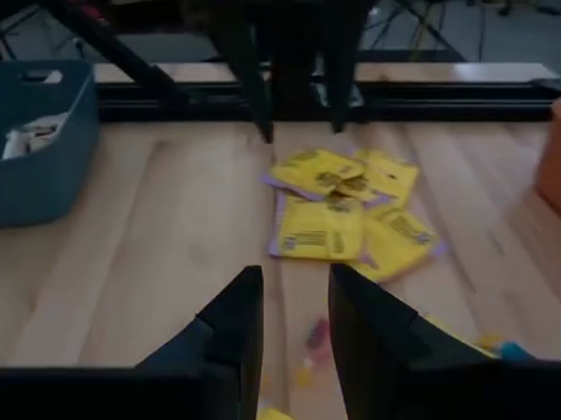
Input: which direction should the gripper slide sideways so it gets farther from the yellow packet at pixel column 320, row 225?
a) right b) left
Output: b
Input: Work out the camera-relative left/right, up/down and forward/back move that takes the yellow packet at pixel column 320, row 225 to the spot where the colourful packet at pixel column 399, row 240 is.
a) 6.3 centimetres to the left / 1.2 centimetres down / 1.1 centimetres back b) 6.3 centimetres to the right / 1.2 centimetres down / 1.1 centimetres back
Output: b
